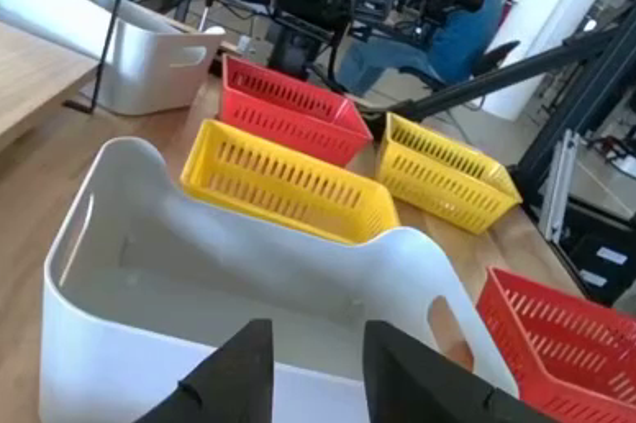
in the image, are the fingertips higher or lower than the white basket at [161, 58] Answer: Lower.
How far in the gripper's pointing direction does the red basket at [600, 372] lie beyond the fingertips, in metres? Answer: 0.260 metres.
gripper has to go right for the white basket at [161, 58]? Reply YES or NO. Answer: NO.
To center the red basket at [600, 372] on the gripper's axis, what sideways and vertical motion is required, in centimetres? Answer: 24.0 centimetres right, then 17.2 centimetres down.
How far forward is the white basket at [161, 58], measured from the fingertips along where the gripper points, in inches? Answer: 16.1 inches.
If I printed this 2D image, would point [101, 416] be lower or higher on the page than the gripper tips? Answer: Lower.
